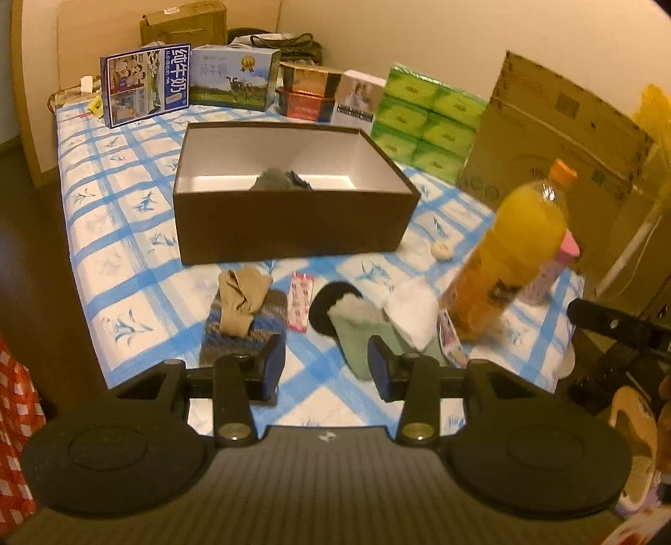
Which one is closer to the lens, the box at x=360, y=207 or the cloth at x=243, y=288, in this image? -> cloth
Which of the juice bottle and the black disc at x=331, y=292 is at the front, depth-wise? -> juice bottle
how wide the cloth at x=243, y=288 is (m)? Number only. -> 0.050
